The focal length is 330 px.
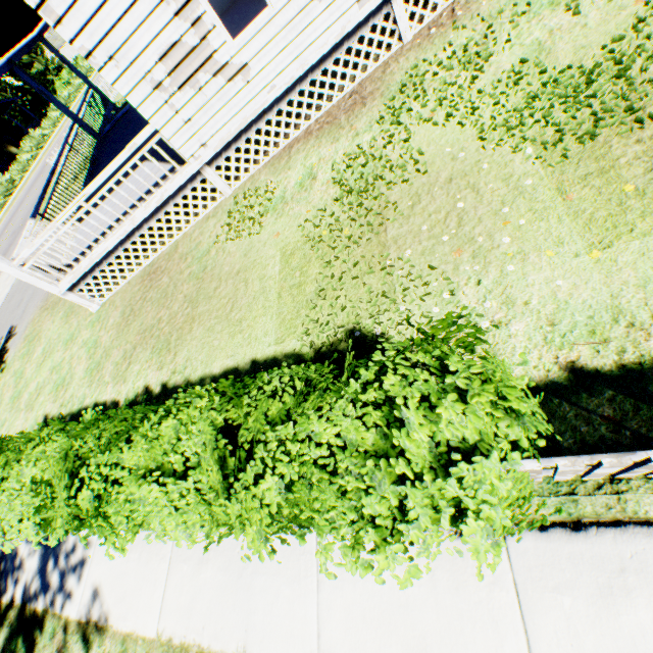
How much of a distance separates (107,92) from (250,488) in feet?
102

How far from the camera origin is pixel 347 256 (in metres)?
5.04

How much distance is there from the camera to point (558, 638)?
229cm

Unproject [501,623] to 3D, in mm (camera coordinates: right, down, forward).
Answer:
(1317, 2238, 2457)

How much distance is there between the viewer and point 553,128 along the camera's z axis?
414cm

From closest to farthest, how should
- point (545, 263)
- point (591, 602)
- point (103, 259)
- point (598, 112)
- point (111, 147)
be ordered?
point (591, 602)
point (545, 263)
point (598, 112)
point (103, 259)
point (111, 147)

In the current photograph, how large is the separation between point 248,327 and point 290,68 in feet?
17.2

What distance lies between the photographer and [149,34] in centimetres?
552

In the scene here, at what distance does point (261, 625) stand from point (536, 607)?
2.57m

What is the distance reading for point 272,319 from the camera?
5.29 metres

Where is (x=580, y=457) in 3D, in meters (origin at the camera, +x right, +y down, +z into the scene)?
(1.44, 0.75, 1.86)

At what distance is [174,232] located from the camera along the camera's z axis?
829 centimetres

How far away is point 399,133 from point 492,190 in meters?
2.28

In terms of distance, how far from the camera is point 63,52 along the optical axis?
248 feet

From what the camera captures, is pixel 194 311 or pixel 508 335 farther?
pixel 194 311

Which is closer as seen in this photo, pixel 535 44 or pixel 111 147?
pixel 535 44

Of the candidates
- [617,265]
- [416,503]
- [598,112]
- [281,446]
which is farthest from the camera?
[598,112]

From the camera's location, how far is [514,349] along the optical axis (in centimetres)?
329

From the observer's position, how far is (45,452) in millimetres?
3920

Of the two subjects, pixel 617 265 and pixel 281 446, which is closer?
pixel 281 446

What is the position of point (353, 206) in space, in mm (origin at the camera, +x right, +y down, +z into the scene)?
(452, -2005, 5461)

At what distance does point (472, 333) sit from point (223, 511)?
205cm

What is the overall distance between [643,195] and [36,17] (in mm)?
18847
